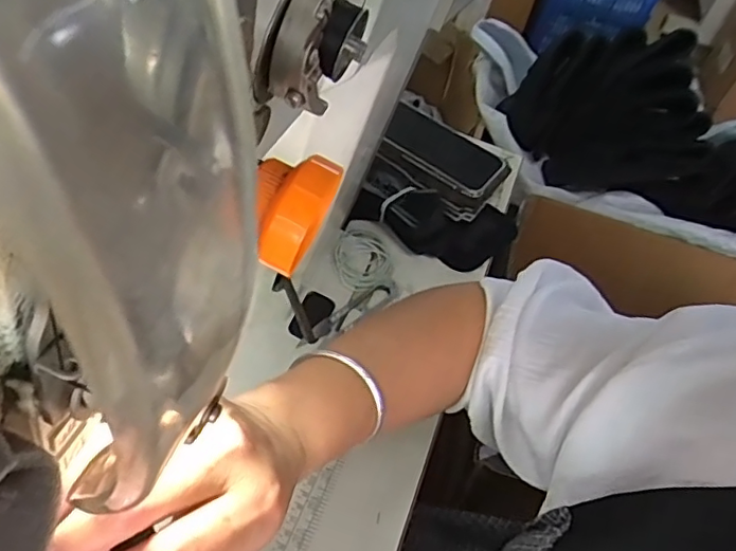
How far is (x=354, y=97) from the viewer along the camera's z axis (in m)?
0.340

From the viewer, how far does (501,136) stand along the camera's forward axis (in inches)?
41.97

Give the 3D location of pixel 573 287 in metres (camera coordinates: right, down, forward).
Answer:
(0.144, 0.008, 0.428)

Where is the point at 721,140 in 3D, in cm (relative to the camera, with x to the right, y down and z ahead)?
(61.9, -23.7, 107.3)

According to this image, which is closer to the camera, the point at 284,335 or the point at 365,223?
the point at 284,335

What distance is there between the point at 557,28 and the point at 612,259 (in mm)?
1671

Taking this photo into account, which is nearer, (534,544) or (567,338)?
(534,544)

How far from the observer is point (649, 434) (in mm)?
295

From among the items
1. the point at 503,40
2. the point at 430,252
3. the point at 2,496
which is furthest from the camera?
the point at 503,40

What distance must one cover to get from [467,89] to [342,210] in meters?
0.790

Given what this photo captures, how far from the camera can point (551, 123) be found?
1.021m

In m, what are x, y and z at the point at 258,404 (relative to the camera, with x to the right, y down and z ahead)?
(-0.056, 0.066, 0.308)

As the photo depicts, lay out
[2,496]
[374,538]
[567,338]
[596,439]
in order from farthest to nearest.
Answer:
[374,538] > [567,338] > [596,439] > [2,496]

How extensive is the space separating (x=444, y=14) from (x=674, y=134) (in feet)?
2.357

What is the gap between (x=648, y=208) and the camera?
0.947 meters

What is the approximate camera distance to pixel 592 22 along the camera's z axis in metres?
2.376

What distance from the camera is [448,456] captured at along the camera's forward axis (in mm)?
635

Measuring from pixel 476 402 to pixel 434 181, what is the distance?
297 millimetres

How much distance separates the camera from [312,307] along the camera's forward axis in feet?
1.809

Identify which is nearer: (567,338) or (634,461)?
(634,461)

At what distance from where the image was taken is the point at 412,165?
651 mm

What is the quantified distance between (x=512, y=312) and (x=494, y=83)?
87.3 cm
